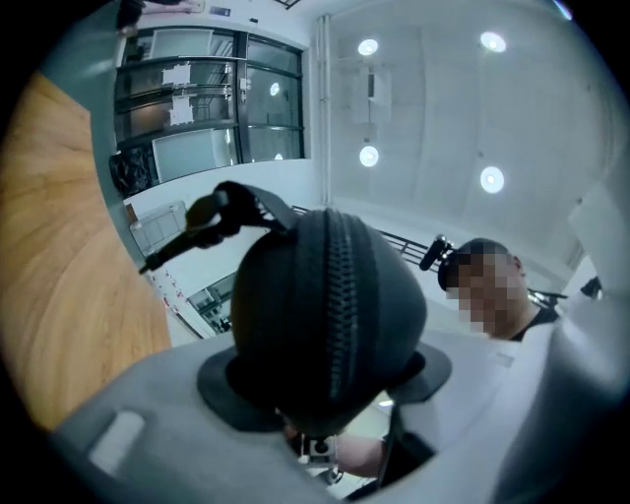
[request] Depth estimate for the surface at (324, 205), please. Answer in feet.
[reply] 14.7
[request] Q: distance between the surface at (324, 205) and the surface at (248, 141) (feet)?
[reply] 8.8
[request] am i right that the surface at (215, 282) is further from camera than the surface at (420, 218)
True or false?
[reply] false
[request] Compute the depth of the surface at (226, 304) in camera coordinates. Answer in feet.
[reply] 12.1
[request] How far away from the viewer does the surface at (248, 141) sit (feet)?
[reply] 8.6
[request] Relative to the camera, is the surface at (359, 187) farther off than the surface at (240, 172)? True or false?
[reply] true
[request] Now find how far the surface at (420, 218) is from the surface at (240, 172). Answer in feet.
[reply] 14.5
[request] How far is the surface at (359, 187) to the surface at (226, 304) (feet)?
[reply] 16.6
